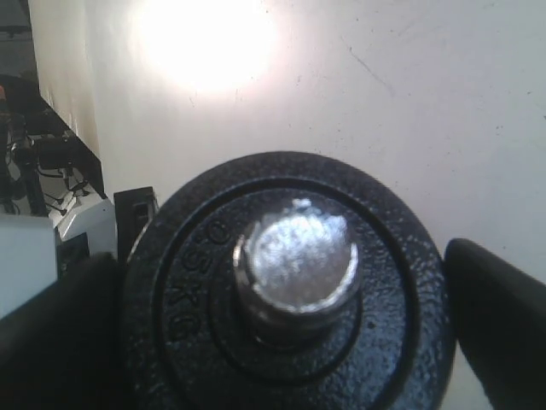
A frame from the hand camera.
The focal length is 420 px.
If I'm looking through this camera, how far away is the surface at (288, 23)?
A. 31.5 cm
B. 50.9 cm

A

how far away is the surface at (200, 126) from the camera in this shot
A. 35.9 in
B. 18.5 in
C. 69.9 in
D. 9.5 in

B

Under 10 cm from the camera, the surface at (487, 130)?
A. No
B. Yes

A

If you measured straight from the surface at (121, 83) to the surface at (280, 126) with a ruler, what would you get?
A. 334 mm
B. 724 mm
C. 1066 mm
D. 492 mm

D

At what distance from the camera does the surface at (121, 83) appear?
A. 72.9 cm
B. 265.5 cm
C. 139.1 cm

A

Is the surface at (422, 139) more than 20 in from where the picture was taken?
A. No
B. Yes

A

